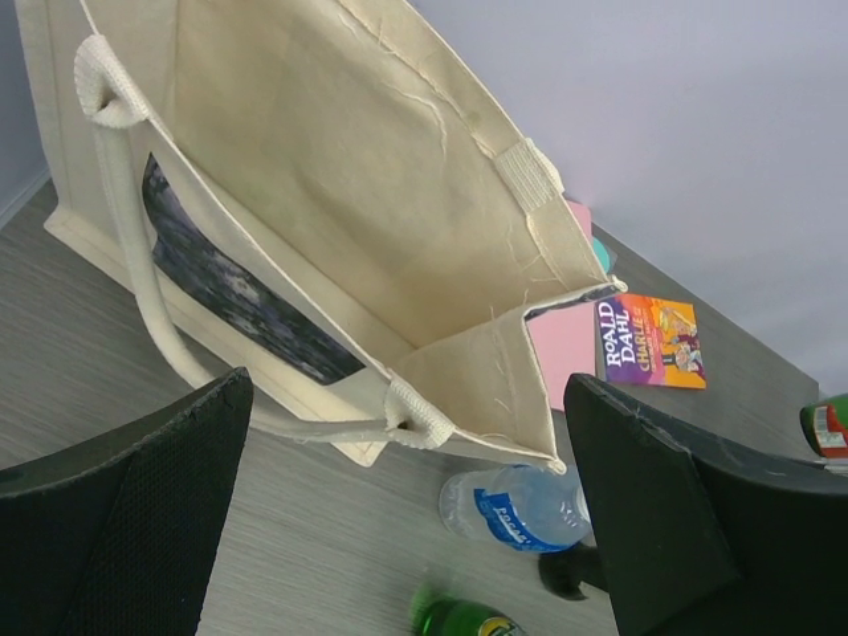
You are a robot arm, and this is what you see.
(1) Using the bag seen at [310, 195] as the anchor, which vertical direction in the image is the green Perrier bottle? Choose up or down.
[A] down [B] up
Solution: [A] down
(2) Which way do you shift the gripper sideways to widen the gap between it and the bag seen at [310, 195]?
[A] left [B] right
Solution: [B] right
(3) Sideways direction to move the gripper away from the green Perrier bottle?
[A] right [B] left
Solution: [B] left
